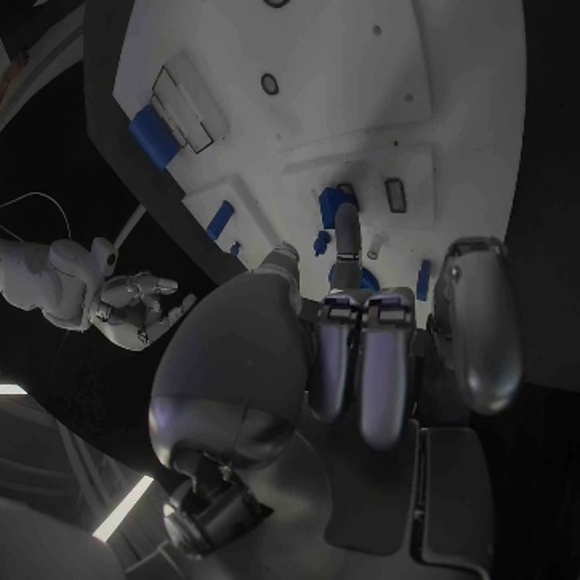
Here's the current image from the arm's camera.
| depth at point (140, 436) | 86.2 cm |
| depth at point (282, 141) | 13.7 cm |
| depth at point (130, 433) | 84.0 cm |
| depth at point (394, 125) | 9.0 cm |
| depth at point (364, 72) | 7.7 cm |
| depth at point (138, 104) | 17.6 cm |
